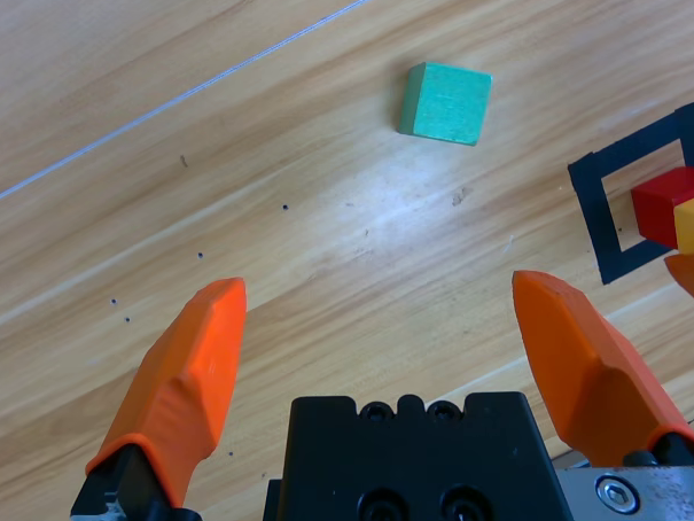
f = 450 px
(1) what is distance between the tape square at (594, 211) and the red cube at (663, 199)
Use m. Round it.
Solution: 0.04m.
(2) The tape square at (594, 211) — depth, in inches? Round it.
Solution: 13in.
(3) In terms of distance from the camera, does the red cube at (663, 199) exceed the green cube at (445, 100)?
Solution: Yes.
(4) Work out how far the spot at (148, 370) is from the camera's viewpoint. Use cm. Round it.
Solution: 10cm.
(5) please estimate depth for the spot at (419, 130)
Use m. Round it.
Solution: 0.26m.
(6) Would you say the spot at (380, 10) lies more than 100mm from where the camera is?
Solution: Yes.
